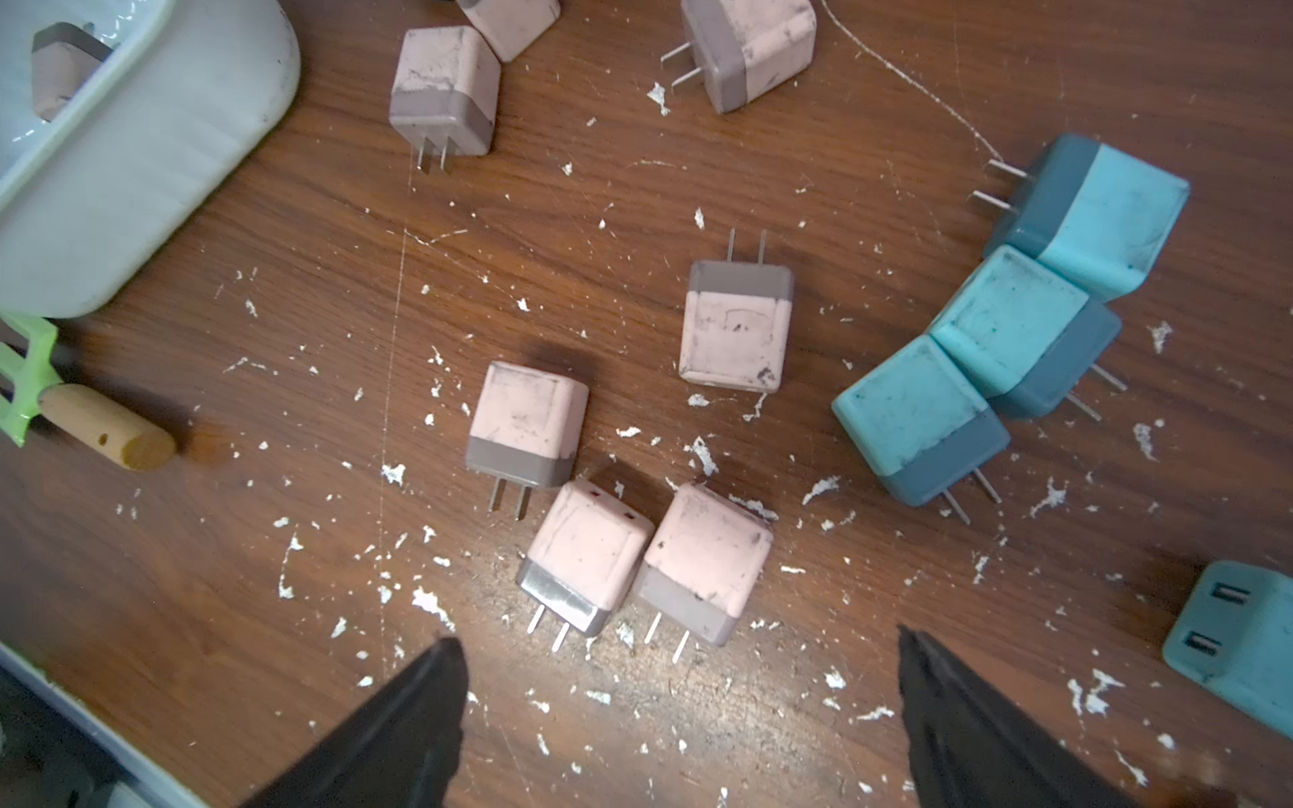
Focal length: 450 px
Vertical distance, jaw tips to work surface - 10 cm
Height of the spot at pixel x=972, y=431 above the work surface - 3 cm
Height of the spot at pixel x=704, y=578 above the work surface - 3 cm
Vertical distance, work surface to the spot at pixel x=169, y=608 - 0 cm
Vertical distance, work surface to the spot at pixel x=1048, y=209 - 3 cm
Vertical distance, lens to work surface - 20 cm
